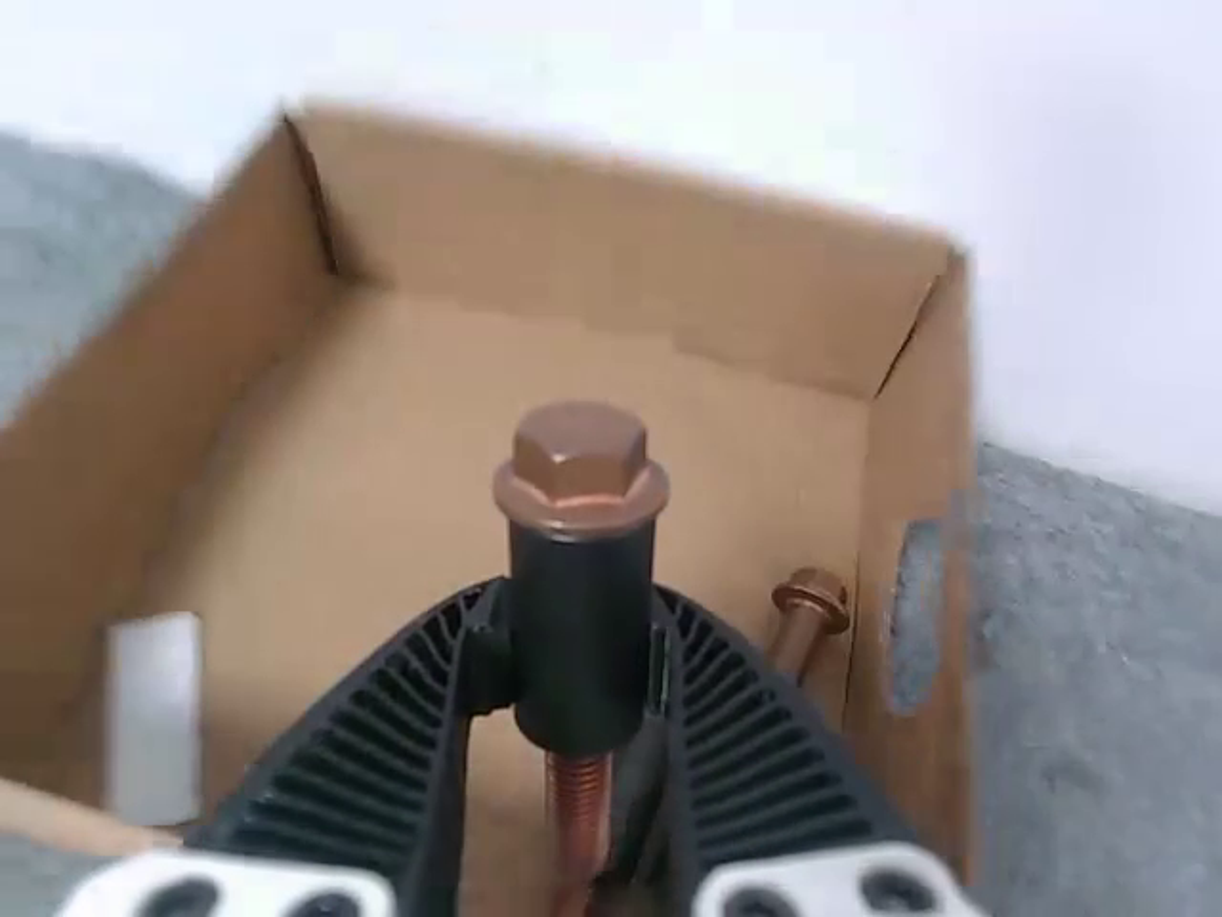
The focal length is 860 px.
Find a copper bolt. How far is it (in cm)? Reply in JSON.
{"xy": [812, 600], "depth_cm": 23.0}
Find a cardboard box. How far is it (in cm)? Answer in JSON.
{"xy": [270, 447], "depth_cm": 26.0}
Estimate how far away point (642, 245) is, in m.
0.264
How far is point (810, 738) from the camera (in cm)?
9.3
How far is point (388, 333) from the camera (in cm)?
29.2
